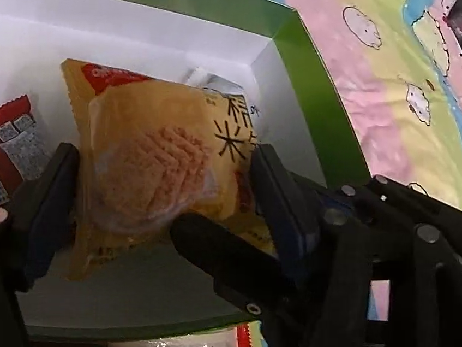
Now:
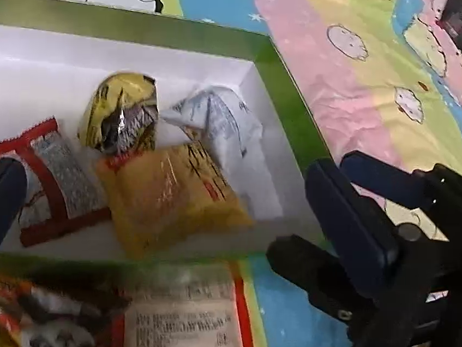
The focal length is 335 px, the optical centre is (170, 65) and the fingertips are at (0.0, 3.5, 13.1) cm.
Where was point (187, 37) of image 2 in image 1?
[197, 0]
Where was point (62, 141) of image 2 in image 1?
[35, 128]
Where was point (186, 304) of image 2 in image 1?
[182, 338]
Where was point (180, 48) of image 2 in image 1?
[186, 13]
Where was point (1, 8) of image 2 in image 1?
out of view
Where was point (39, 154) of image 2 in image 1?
[5, 146]
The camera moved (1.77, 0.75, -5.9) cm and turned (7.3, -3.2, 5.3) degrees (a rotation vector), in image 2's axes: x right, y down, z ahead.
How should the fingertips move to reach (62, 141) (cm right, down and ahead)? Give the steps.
In image 1: (35, 128)
Lens distortion: noticeable, but triangulation still works here
Without the rotation = (35, 128) rotated by (-7.3, 3.2, -5.3) degrees = (60, 183)
Parallax in y = 183 - 141 = 42 px
Pixels from centre = 183 - 65 = 118 px
Depth = (focal length * move down - pixels from centre * move ahead) / parallax = (335 * 0.75 - 118 * (-5.9)) / 42 = (251.25 - (-696.2)) / 42 = 947.45 / 42 = 22.6 cm
Right of the camera ~ -7.7 cm
Down from the camera ~ 5.4 cm
Offset = (right, down, depth) - fingertips = (-7.7, 5.4, 22.6) - (0.0, 3.5, 13.1) = (-7.7, 1.9, 9.5) cm
Is that point where the fingertips would close? no
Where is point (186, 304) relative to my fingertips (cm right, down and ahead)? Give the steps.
In image 1: (182, 338)
Lens distortion: too large to triangulate
Depth ~ 17.7 cm
Right of the camera ~ 1.0 cm
Down from the camera ~ 15.5 cm
Offset = (right, down, depth) - fingertips = (1.0, 15.5, 17.7) - (0.0, 3.5, 13.1) = (1.0, 12.0, 4.6) cm
Is that point where the fingertips would close? no
